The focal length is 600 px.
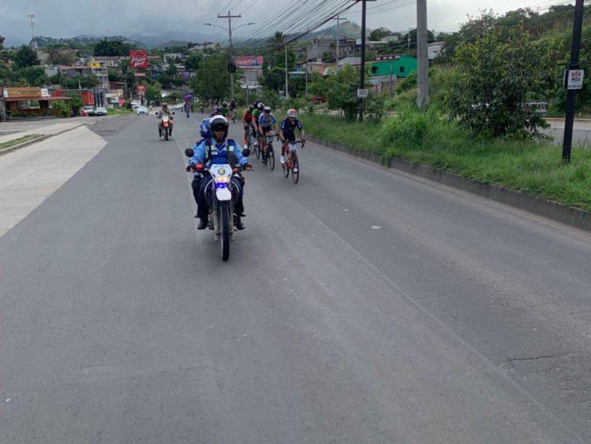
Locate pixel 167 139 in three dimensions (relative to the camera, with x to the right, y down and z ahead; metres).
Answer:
(-6.08, -3.89, 28.61)

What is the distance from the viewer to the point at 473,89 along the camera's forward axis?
14258mm

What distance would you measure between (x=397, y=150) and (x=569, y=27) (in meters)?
32.7

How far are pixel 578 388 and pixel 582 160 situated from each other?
26.6ft

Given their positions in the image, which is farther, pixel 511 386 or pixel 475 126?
pixel 475 126

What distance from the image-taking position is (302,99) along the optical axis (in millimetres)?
34906

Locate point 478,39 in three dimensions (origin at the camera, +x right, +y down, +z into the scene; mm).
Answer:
(4368, -4341, 14391)

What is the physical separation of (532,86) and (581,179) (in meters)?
4.47

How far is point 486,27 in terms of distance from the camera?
1489 cm

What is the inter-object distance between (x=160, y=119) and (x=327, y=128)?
8.53 m

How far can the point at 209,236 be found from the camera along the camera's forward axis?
29.0 ft

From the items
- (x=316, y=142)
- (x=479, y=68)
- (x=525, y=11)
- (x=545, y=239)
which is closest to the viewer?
(x=545, y=239)

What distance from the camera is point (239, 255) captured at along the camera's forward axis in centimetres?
782

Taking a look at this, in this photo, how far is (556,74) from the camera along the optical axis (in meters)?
14.7

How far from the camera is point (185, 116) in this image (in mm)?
67688

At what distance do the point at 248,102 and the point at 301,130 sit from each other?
1816 inches

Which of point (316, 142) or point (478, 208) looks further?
point (316, 142)

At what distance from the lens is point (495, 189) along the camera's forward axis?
11.3 meters

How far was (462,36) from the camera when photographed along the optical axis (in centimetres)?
1689

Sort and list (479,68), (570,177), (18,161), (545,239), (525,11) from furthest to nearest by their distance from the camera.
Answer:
(525,11), (18,161), (479,68), (570,177), (545,239)

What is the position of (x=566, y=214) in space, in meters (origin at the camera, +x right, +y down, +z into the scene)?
(4.16, -0.11, 9.29)

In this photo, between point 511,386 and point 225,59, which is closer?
point 511,386

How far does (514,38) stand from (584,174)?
5364mm
